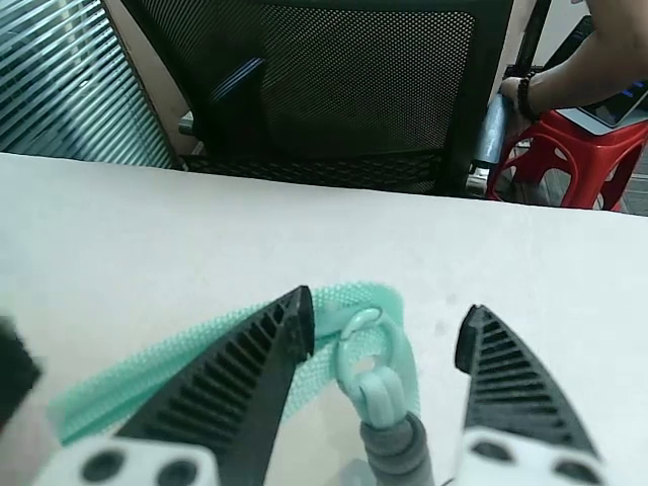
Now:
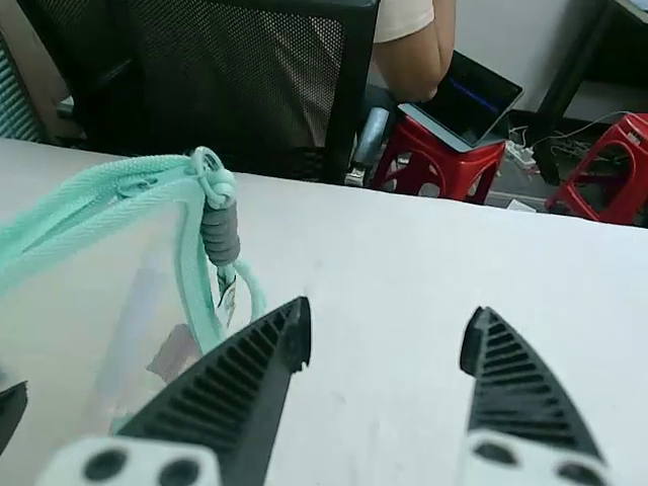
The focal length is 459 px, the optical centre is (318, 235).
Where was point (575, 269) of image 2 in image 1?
out of view
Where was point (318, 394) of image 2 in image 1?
hidden
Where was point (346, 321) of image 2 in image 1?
[527, 299]
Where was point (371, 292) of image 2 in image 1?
[563, 261]
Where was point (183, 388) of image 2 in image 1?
on the gripper
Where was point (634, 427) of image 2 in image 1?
out of view
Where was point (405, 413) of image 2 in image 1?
[602, 436]
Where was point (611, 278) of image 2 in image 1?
out of view
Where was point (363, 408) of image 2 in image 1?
hidden
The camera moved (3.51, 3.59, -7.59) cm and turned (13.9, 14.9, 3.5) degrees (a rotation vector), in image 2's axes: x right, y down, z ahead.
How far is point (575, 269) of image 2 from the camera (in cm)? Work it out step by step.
In image 1: out of view, so can't triangulate
Estimated depth: about 44.3 cm
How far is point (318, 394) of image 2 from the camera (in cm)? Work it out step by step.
In image 1: hidden, so can't triangulate
Estimated depth: about 32.3 cm
